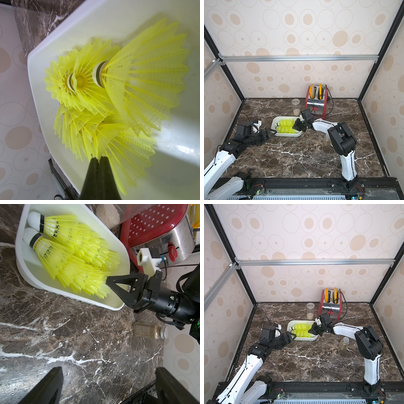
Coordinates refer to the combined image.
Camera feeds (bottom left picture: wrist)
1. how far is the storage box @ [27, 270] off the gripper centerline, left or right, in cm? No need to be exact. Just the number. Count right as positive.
-10
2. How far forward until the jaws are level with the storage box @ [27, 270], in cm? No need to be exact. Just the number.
9
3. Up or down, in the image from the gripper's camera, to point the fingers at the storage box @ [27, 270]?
up
